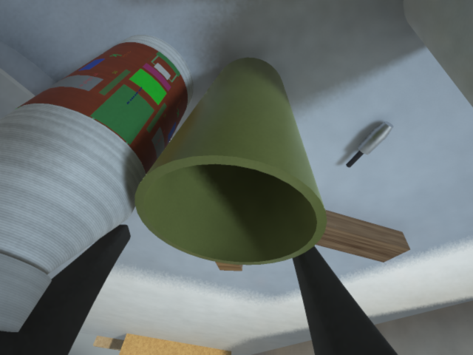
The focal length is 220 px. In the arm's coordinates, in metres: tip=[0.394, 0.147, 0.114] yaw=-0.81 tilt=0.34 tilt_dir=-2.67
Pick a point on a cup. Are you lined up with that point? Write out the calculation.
Cup: pixel (230, 194)
Going straight down, the gripper lands at: (227, 145)
Offset right in the picture ≈ 0.012 m
Offset up in the picture ≈ 0.018 m (measured parallel to the ground, though from here the point appears below the landing spot)
Picture right, in the arm's axes = (cos(yaw), sin(yaw)) = (cos(-0.81), sin(-0.81)) = (0.689, -0.724)
Picture up, in the arm's axes = (-sin(yaw), cos(yaw)) = (0.724, 0.689)
Move = offset right × picture right + offset up × picture up = 0.012 × (0.689, -0.724) + 0.018 × (0.724, 0.689) = (0.021, 0.004) m
Goal = tip + move = (0.394, 0.147) + (0.021, 0.004) = (0.415, 0.151) m
Distance to move = √(0.021² + 0.004²) = 0.021 m
Lined up (within 0.02 m)? 0.021 ≥ 0.02, so no
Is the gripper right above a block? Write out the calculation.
Block: pixel (362, 238)
Going straight down, the gripper lands at: (227, 145)
Offset right in the picture ≈ 0.139 m
Offset up in the picture ≈ -0.089 m
Picture right, in the arm's axes = (cos(yaw), sin(yaw)) = (cos(-0.81), sin(-0.81)) = (0.689, -0.724)
Picture up, in the arm's axes = (-sin(yaw), cos(yaw)) = (0.724, 0.689)
Move = offset right × picture right + offset up × picture up = 0.139 × (0.689, -0.724) + (-0.089) × (0.724, 0.689) = (0.031, -0.162) m
Goal = tip + move = (0.394, 0.147) + (0.031, -0.162) = (0.425, -0.015) m
Distance to move = √(0.031² + (-0.162)²) = 0.165 m
Lined up (within 0.02 m)? 0.165 ≥ 0.02, so no
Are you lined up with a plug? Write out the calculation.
Plug: pixel (372, 141)
Going straight down, the gripper lands at: (227, 145)
Offset right in the picture ≈ 0.104 m
Offset up in the picture ≈ 0.020 m
Picture right, in the arm's axes = (cos(yaw), sin(yaw)) = (cos(-0.81), sin(-0.81)) = (0.689, -0.724)
Picture up, in the arm's axes = (-sin(yaw), cos(yaw)) = (0.724, 0.689)
Move = offset right × picture right + offset up × picture up = 0.104 × (0.689, -0.724) + 0.020 × (0.724, 0.689) = (0.086, -0.062) m
Goal = tip + move = (0.394, 0.147) + (0.086, -0.062) = (0.480, 0.085) m
Distance to move = √(0.086² + (-0.062)²) = 0.106 m
Lined up (within 0.02 m)? 0.106 ≥ 0.02, so no
